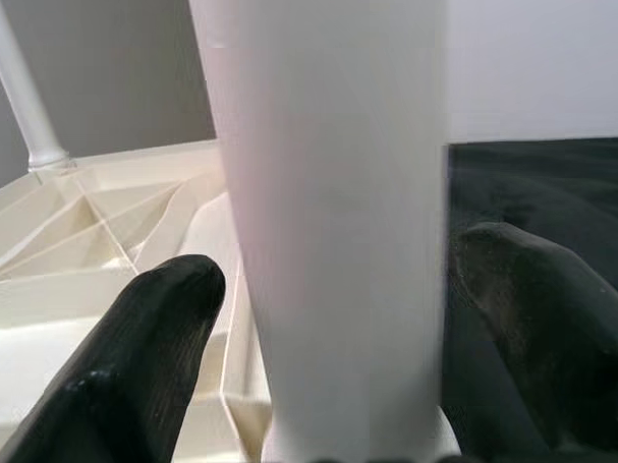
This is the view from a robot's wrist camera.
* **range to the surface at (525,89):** 42.2 centimetres
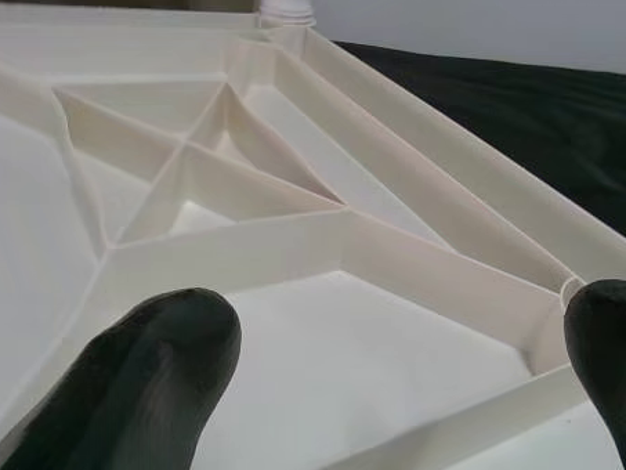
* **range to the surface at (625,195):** 38.7 centimetres
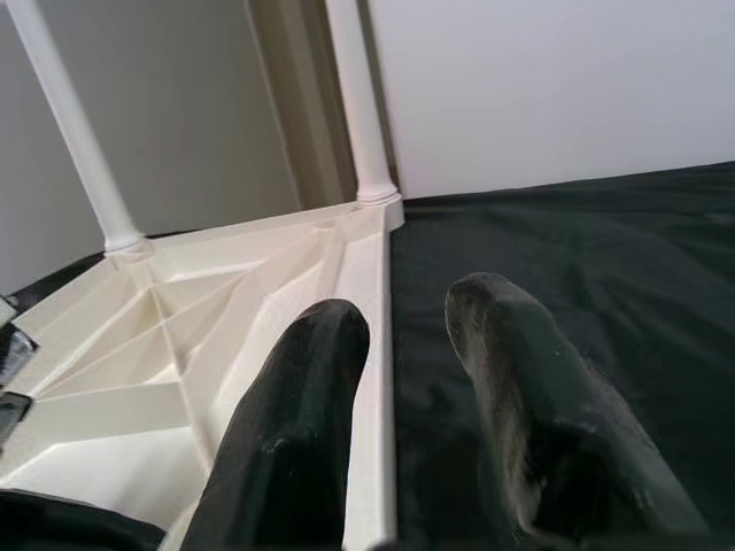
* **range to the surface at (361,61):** 53.1 centimetres
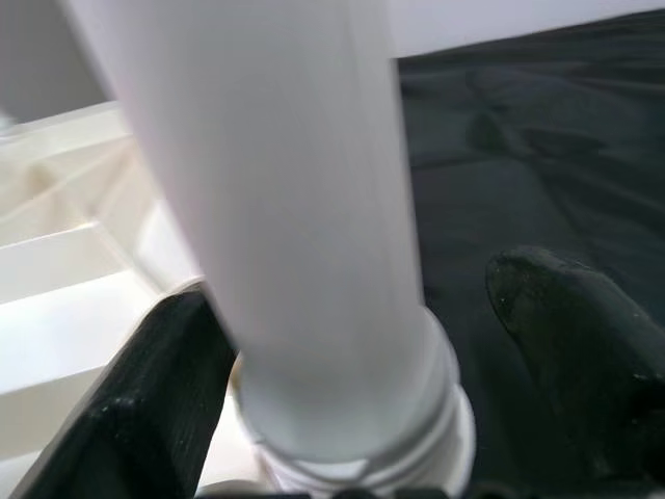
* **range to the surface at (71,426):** 5.7 centimetres
